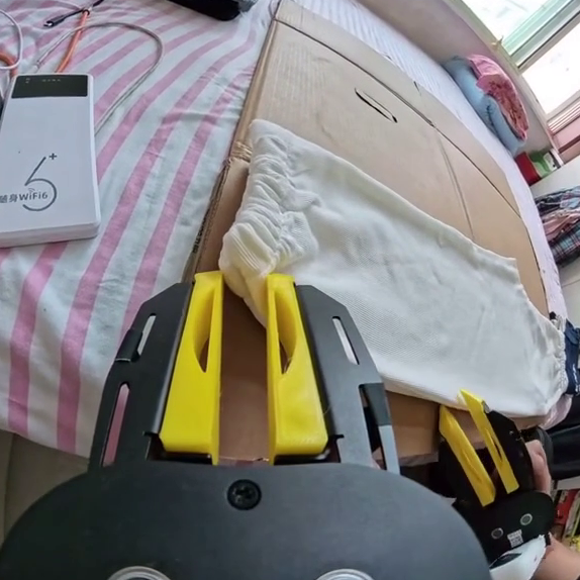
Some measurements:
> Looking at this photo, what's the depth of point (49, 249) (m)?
About 0.179 m
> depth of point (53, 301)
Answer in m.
About 0.165 m
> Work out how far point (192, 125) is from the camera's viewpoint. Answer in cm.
About 29.7 cm
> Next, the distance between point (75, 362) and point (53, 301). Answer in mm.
About 50 mm
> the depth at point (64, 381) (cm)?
About 16.5 cm
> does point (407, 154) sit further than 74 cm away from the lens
No
